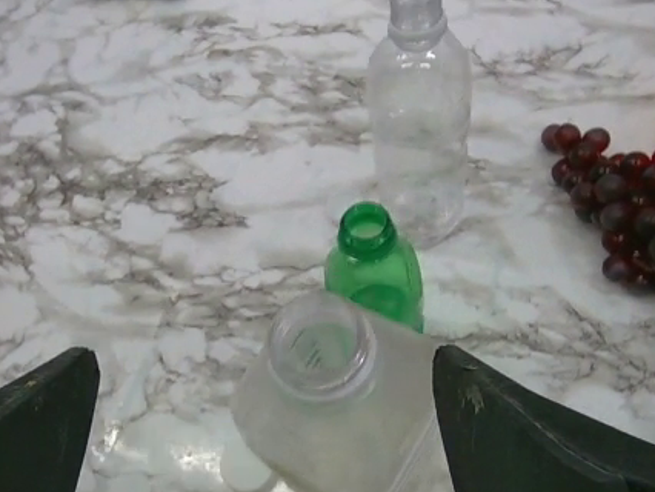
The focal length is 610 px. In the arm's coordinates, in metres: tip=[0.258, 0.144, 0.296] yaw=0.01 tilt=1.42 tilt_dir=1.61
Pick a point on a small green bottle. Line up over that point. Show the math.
Small green bottle: pixel (372, 266)
Spot straight below the gripper: (323, 466)
Gap right in the image ~ 0.025 m
Gap up in the image ~ 0.115 m
Image right, in the arm's axes = (cos(yaw), sin(yaw)) = (cos(0.01), sin(0.01)) = (1.000, 0.010)
Image up, in the arm's axes = (-sin(yaw), cos(yaw)) = (-0.010, 1.000)
Move = gap right * image right + gap up * image up = 0.025 * (1.000, 0.010) + 0.115 * (-0.010, 1.000) = (0.024, 0.115) m
Target = tip + move = (0.258, 0.144) + (0.024, 0.115) = (0.282, 0.259) m
Length of the move = sqrt(0.024**2 + 0.115**2) = 0.117 m
Lined up to begin with (within 0.02 m)? 0.117 >= 0.02, so no
